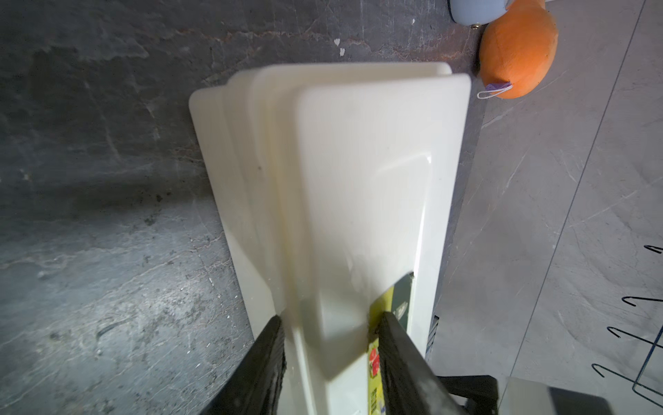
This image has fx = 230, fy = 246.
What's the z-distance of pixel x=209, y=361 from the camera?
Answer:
14.1 cm.
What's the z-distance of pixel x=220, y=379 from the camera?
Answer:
15.1 cm.
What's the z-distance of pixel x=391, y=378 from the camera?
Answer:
7.8 cm.
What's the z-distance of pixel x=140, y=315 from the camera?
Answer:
10.9 cm.
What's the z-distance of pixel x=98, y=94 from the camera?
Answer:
8.3 cm.
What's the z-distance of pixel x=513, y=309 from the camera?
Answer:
54.6 cm.
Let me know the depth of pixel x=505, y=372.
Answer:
57.7 cm.
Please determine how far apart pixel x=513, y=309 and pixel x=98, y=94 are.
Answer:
74.7 cm.
